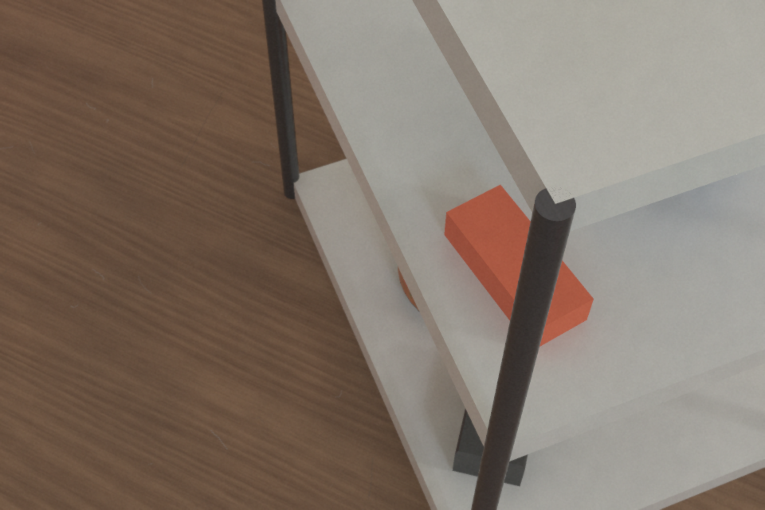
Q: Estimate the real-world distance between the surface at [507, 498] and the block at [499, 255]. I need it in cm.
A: 16.1 cm
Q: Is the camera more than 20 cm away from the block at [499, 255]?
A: yes
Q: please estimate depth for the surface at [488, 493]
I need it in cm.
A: 40.1 cm
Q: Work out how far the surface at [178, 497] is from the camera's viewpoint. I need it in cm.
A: 53.5 cm
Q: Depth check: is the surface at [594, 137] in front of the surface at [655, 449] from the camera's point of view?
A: yes
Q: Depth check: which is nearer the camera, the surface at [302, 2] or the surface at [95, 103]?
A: the surface at [302, 2]
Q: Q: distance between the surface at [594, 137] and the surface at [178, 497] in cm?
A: 33.3 cm
